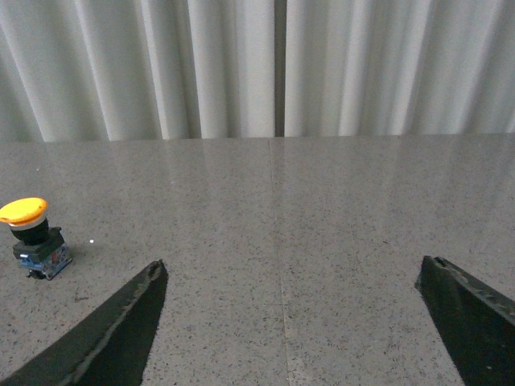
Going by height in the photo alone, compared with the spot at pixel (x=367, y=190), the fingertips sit lower.
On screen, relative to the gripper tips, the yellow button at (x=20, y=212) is higher.
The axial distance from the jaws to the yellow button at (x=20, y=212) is 6.8 in.
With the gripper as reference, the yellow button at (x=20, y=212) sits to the left.
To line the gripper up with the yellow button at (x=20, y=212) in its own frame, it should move 9.1 in left and 3.6 in down.
